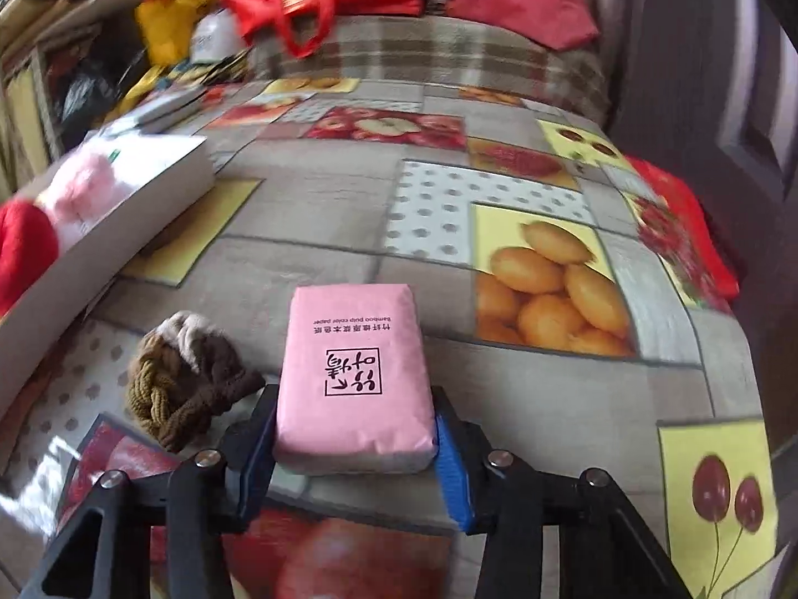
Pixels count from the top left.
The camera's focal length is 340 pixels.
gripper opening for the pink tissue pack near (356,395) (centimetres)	4.7
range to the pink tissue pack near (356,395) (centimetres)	10.1
